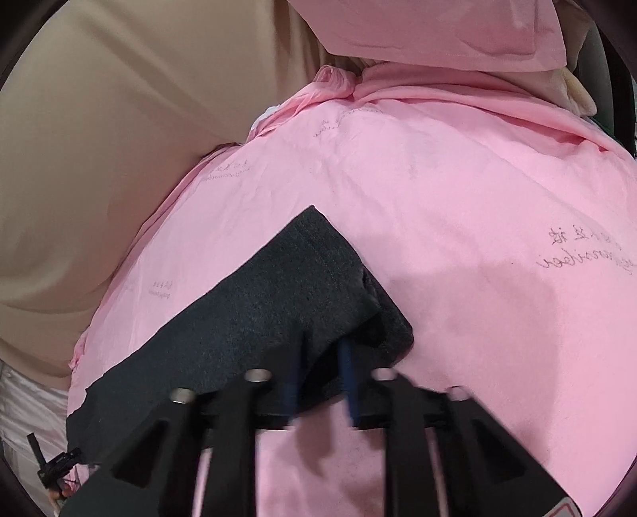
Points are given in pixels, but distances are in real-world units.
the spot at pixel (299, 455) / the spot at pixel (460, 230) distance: 0.158 meters
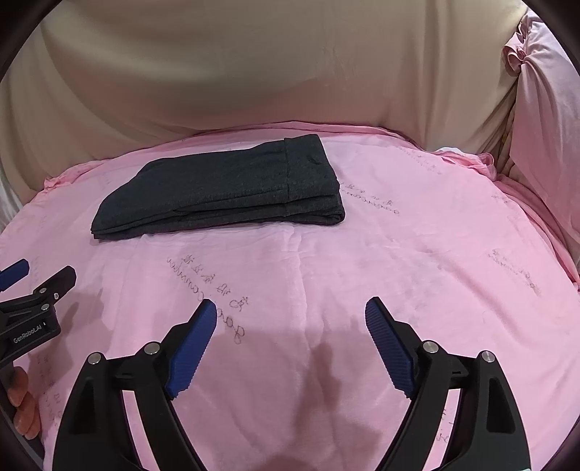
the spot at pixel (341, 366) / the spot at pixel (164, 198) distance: 0.245 meters
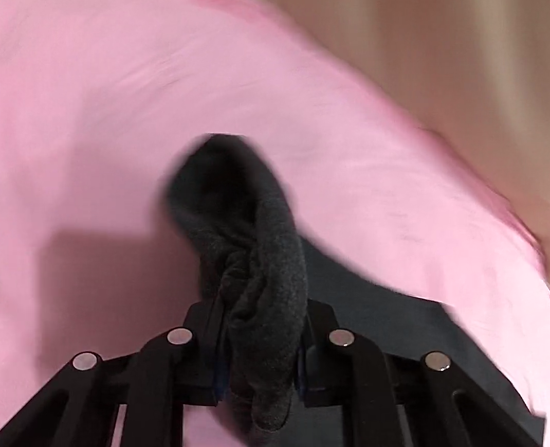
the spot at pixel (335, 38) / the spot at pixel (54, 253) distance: 0.493 meters
